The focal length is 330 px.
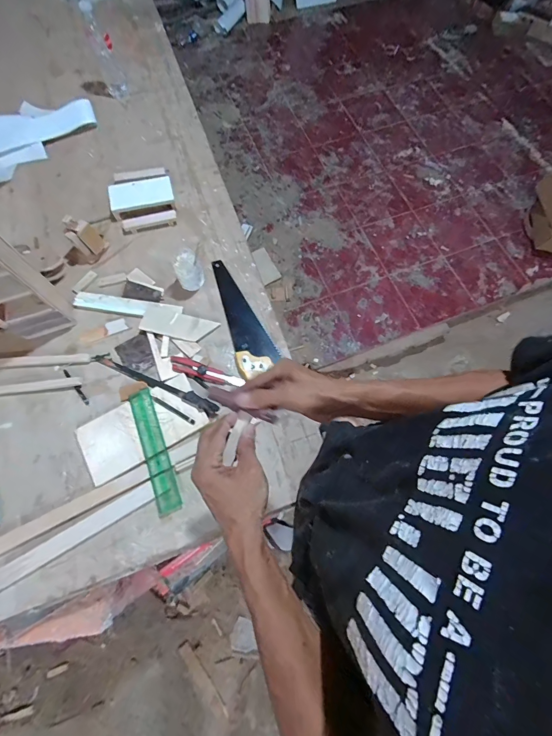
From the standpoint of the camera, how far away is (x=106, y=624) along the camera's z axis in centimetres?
71.2

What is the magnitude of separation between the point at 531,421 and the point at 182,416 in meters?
0.626

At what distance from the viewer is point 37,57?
3.591 feet

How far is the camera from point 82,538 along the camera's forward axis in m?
0.668

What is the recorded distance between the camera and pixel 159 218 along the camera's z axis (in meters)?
0.894

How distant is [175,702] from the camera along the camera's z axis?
1203 millimetres

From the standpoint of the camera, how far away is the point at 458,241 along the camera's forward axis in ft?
5.120

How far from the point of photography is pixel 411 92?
1.975m

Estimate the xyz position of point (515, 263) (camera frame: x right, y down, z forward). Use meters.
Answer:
(1.115, -0.493, 1.495)

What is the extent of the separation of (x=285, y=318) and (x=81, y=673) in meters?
1.453

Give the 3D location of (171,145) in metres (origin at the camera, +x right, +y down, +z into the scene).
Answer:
(-0.329, -0.704, 0.999)

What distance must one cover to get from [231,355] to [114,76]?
1.058 m

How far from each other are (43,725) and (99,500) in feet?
3.542

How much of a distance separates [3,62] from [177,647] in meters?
2.048

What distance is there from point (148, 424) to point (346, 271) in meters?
1.147

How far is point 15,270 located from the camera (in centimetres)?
61.1

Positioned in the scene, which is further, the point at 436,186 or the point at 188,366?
the point at 436,186

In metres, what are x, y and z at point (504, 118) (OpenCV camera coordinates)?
(1.311, -1.440, 1.786)

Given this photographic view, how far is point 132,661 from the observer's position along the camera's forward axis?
122.5cm

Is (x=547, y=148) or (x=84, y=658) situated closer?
(x=84, y=658)

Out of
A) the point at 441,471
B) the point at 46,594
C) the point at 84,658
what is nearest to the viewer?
the point at 441,471

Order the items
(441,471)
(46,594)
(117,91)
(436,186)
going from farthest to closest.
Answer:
(436,186) > (117,91) > (46,594) > (441,471)

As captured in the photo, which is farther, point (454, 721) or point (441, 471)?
point (441, 471)
